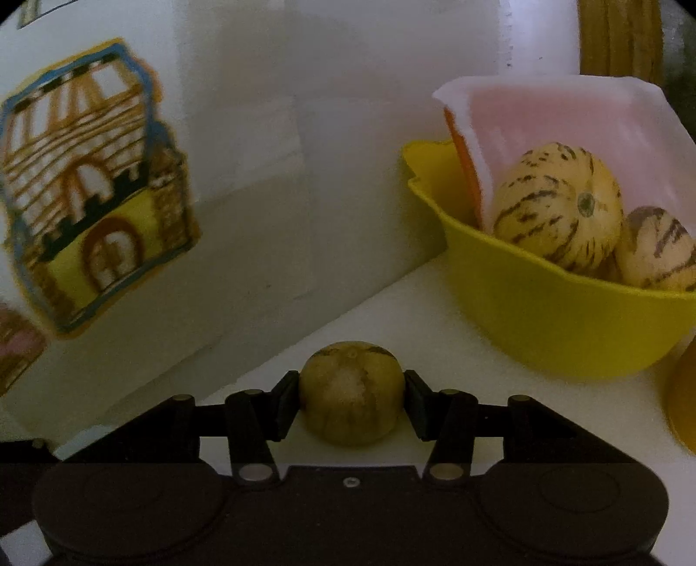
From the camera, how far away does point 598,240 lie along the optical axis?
0.276 feet

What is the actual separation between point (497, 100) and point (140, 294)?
176 mm

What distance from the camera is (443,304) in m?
0.21

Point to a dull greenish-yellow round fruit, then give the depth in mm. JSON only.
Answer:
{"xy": [349, 392], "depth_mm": 115}

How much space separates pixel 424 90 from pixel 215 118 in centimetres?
13.3

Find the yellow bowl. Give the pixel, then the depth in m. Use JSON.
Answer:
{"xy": [560, 322], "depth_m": 0.108}

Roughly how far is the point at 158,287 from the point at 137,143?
0.06m

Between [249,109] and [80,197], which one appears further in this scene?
[249,109]

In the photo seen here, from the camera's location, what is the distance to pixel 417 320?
0.20 m

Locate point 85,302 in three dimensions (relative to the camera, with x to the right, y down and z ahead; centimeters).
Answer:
(-10.6, 0.1, 9.8)

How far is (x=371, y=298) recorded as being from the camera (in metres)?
0.22

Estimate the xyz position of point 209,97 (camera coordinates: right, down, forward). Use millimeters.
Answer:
(-56, -80, 102)

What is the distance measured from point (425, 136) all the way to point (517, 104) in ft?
0.27

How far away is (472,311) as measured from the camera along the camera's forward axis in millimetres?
173

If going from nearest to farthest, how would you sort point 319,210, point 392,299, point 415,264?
point 319,210
point 392,299
point 415,264

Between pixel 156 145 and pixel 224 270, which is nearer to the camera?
pixel 156 145

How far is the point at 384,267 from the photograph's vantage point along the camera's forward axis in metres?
0.22

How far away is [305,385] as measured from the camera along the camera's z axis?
12.4cm

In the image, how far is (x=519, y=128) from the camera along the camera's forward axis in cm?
11.2
